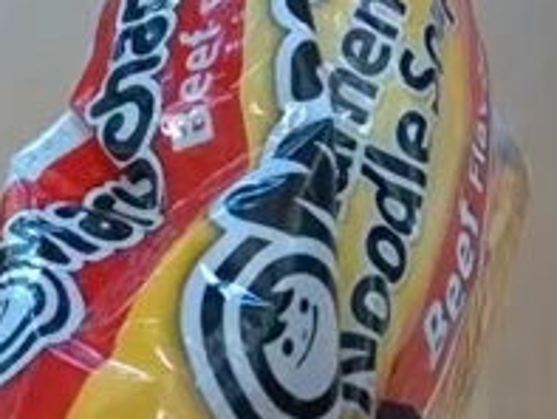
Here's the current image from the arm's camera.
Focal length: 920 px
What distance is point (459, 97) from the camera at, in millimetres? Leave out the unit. 123
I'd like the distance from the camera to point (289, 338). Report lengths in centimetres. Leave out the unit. 8.0
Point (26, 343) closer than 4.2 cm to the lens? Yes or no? no
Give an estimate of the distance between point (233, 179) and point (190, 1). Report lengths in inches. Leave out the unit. 1.1
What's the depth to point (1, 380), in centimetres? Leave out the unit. 8.0
